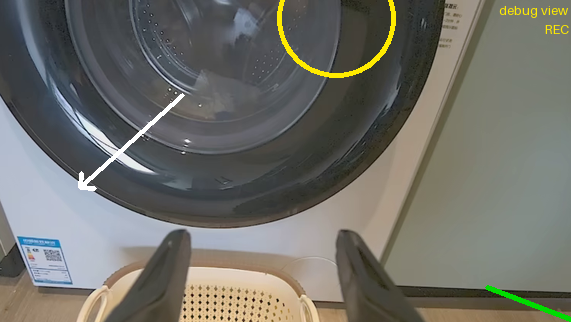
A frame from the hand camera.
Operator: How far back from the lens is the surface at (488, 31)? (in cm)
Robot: 43.7 centimetres
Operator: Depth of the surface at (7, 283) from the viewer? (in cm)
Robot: 67.2 centimetres
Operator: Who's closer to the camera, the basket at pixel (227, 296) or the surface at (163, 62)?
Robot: the surface at (163, 62)
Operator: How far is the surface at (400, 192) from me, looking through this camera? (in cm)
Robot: 54.9 centimetres
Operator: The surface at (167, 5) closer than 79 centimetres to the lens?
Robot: yes
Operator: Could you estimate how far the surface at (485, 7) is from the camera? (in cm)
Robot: 42.2 centimetres
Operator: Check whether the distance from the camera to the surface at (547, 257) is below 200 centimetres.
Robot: yes
